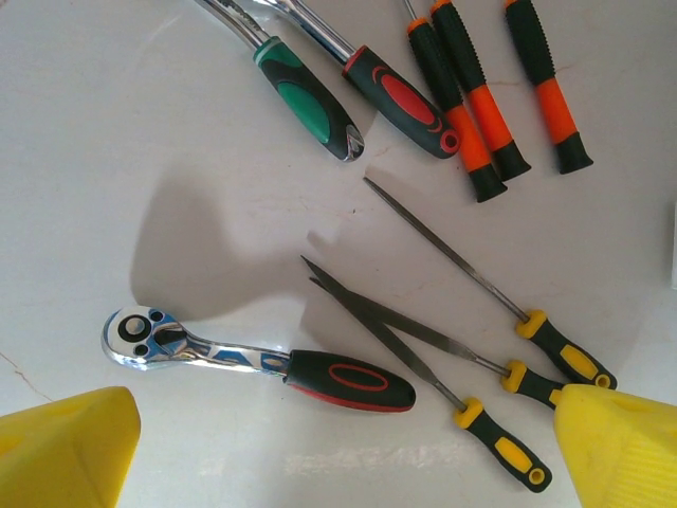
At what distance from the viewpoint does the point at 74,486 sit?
74 millimetres

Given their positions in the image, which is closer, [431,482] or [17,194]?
[17,194]

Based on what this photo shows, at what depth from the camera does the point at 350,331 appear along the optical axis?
8.37 inches

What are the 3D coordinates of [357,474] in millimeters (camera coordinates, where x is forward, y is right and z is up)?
(216, 9, -115)

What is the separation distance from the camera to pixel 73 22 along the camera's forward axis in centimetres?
19.2

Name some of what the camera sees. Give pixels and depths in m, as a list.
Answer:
- green handle (308, 95): 0.187 m
- red handle (402, 101): 0.194 m
- chrome ratchet (255, 363): 0.195 m

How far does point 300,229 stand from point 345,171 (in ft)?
0.12

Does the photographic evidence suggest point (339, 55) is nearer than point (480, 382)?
Yes

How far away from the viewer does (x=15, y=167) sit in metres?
0.19

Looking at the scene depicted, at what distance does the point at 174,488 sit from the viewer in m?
0.20

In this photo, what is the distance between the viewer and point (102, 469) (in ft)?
0.27

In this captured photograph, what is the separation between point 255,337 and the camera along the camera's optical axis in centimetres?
20.7

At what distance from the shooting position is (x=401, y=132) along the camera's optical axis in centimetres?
21.2

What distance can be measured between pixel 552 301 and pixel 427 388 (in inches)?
3.28

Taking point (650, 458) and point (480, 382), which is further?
point (480, 382)

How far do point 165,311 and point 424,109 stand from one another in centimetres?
15.7

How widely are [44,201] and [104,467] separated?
6.23 inches

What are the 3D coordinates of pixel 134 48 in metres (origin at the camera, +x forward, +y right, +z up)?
(0.196, -0.097, 0.097)
